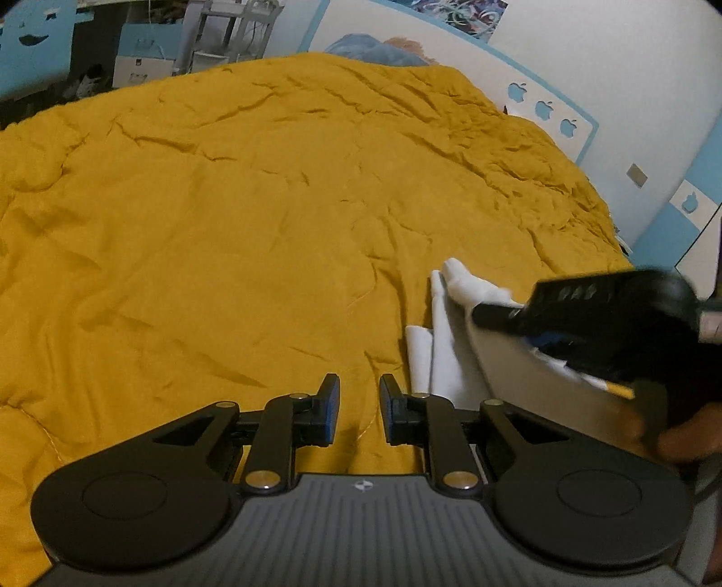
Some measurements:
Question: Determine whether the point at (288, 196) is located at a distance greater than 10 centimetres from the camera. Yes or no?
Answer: yes

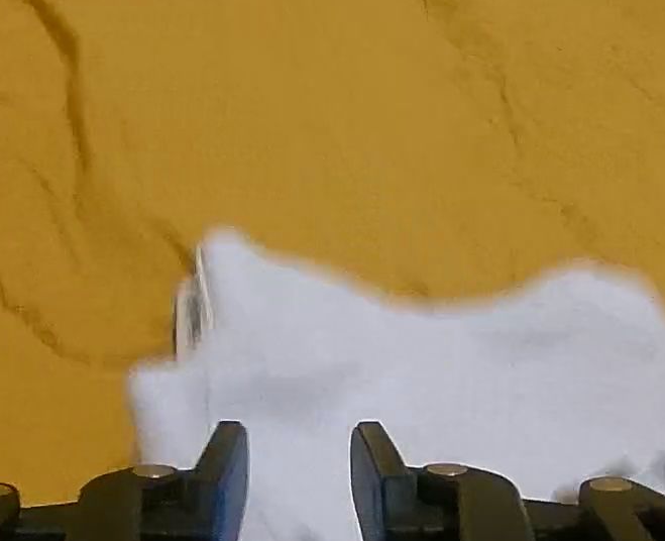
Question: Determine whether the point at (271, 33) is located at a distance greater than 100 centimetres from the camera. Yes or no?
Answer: no

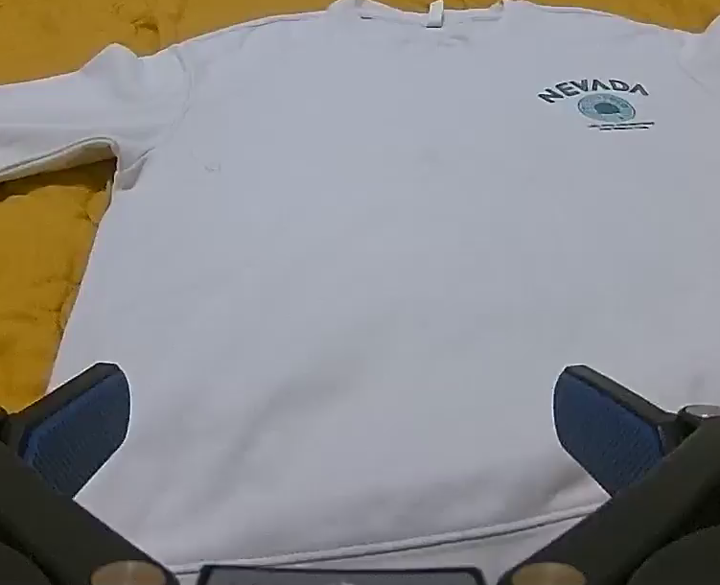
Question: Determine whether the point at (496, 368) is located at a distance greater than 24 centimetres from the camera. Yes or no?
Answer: yes

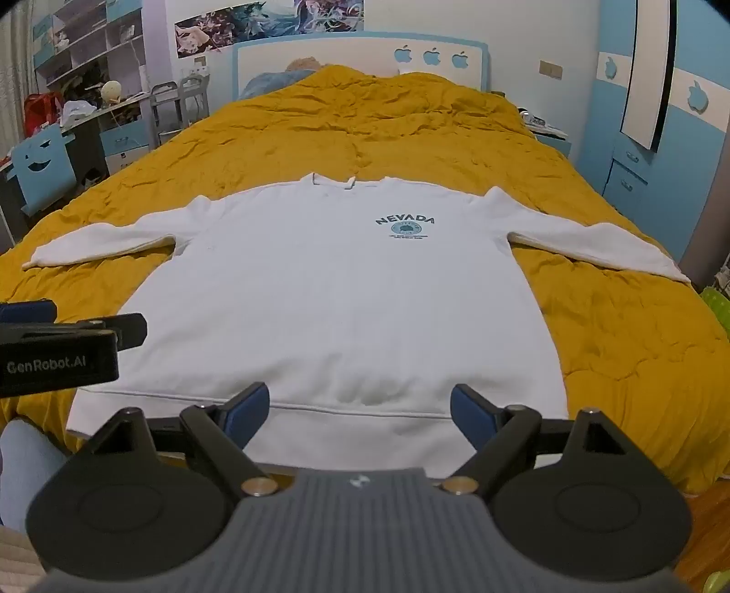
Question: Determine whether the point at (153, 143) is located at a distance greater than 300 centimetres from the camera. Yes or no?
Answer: no

